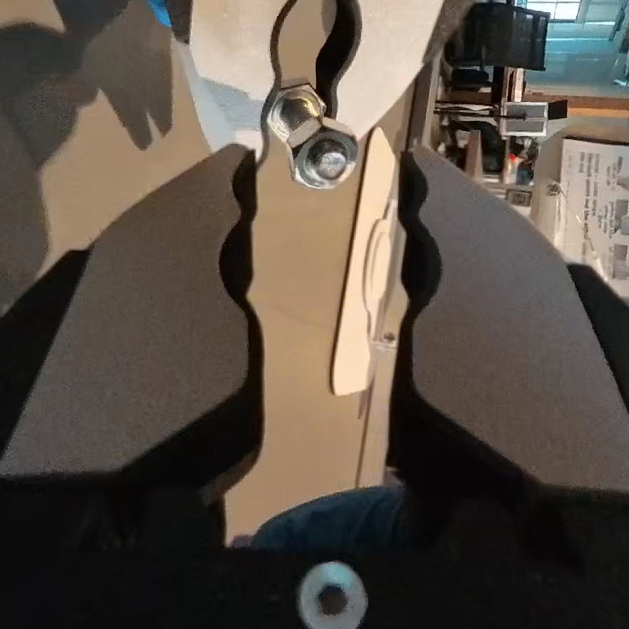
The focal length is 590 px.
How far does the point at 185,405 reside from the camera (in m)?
0.074

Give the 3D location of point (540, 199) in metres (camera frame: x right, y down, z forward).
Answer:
(0.214, -0.113, 0.536)

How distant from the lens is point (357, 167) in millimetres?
454

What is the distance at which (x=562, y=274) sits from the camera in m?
0.092

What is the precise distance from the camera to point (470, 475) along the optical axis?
0.240 feet

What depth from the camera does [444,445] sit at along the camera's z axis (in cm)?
7.4

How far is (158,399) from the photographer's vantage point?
0.075 meters

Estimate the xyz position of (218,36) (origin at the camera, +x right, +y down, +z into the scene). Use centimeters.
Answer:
(-2.4, -7.0, 13.4)

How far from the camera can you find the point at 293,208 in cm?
33.2

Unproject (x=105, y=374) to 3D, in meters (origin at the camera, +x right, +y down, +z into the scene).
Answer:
(-0.026, 0.006, 0.077)

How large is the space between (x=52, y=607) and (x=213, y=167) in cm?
7.7

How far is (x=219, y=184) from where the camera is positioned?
0.355ft

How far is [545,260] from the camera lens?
95 millimetres
